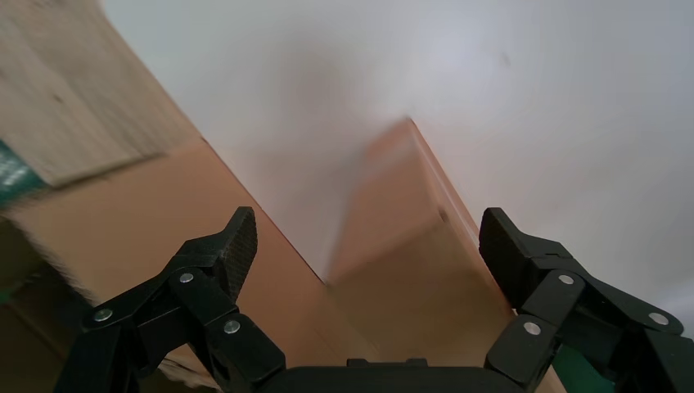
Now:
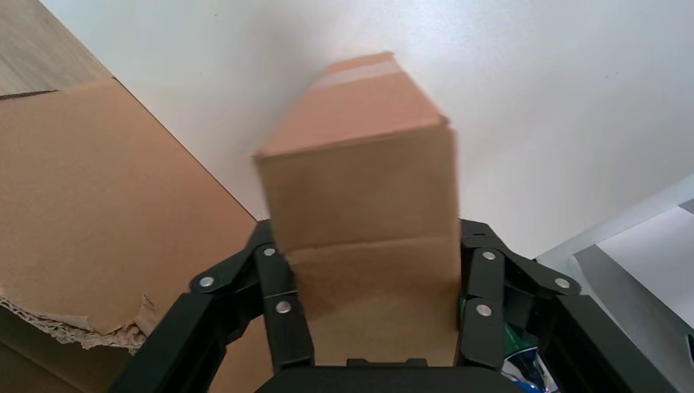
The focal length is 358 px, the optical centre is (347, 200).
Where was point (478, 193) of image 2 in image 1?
hidden
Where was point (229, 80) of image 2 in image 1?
[300, 144]
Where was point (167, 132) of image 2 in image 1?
[240, 185]
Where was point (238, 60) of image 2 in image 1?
[310, 128]
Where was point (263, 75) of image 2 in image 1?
[330, 141]
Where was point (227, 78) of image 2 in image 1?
[298, 142]
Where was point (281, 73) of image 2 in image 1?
[346, 140]
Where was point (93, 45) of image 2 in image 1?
[190, 112]
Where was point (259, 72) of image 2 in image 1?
[326, 138]
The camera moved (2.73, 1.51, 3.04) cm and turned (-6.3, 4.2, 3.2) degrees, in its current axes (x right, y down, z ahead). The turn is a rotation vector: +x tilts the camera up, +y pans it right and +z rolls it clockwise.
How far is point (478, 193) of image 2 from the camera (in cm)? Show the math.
Match in image 1: hidden, so can't triangulate
Depth by eye ≈ 39.6 cm
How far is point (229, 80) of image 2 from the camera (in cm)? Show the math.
Match in image 1: (300, 144)
Lens distortion: small
Corrected for the turn = (300, 144) rotated by (6.3, -4.2, -3.2) degrees = (267, 105)
Disparity in x = 267 − 229 = 38 px
Pixels from centre = 267 − 347 = -80 px
Depth = (focal length × move right − pixels from centre × move ahead) / disparity = (358 × 2.73 − (-80) × 3.04) / 38 = (977.34 − (-243.2)) / 38 = 1220.54 / 38 = 32.1 cm
